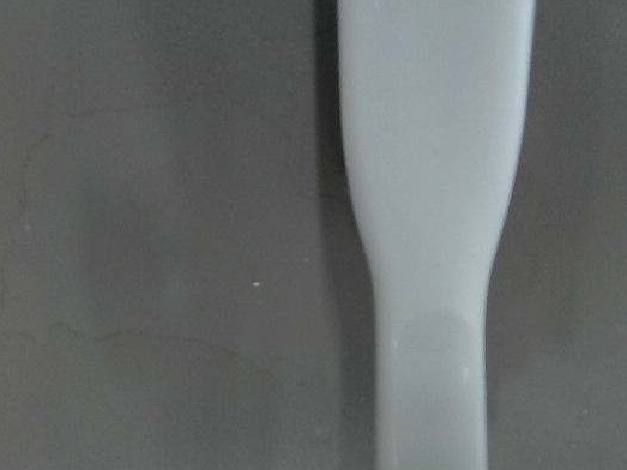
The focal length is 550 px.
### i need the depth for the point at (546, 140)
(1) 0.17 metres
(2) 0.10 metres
1

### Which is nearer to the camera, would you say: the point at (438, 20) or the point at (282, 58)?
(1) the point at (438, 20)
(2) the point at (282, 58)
1

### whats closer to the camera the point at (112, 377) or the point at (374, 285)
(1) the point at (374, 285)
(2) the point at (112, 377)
1

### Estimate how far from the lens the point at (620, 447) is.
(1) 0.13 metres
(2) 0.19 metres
2

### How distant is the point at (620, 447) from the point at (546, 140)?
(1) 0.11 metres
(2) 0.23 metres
1

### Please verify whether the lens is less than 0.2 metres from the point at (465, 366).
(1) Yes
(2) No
1

